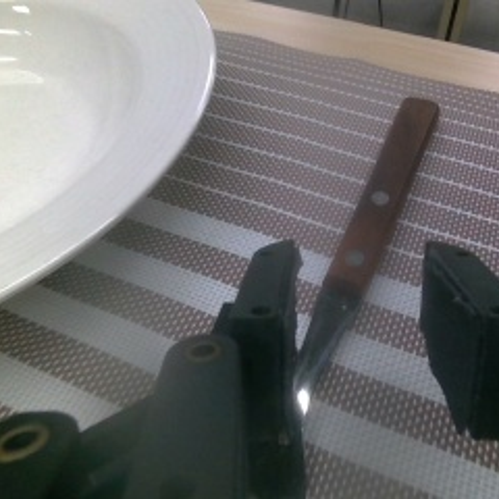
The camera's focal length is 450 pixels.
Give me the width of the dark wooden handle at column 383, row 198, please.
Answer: 1.4 centimeters
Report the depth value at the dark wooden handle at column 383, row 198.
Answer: 15.6 centimeters
